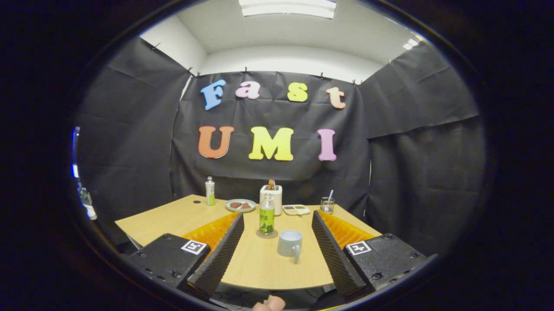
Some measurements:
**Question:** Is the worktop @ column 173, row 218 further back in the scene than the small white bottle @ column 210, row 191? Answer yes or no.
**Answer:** no

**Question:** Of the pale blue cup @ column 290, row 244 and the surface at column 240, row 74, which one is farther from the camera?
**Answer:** the surface at column 240, row 74

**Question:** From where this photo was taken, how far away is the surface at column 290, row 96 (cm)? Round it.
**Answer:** roughly 115 centimetres

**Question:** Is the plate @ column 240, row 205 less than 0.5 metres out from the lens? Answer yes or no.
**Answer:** no

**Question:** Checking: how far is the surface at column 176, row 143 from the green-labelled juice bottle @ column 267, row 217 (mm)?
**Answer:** roughly 1043 millimetres

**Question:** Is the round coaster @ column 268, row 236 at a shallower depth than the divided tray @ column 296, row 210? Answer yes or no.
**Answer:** yes

